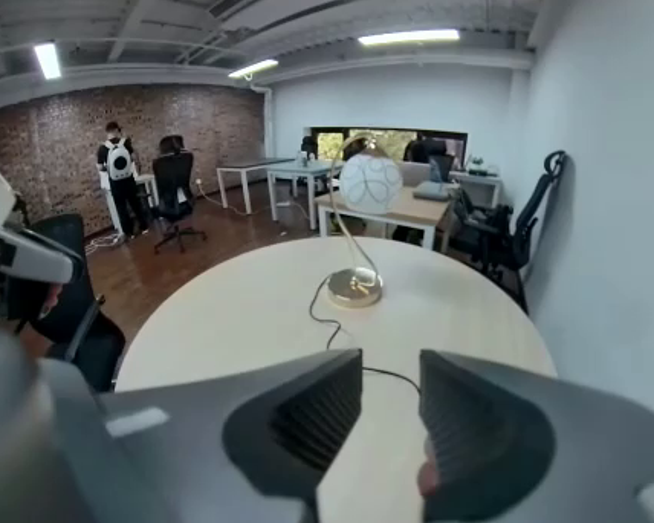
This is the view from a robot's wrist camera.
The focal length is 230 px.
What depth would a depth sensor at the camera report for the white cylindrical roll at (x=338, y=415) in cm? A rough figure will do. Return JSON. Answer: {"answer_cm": null}
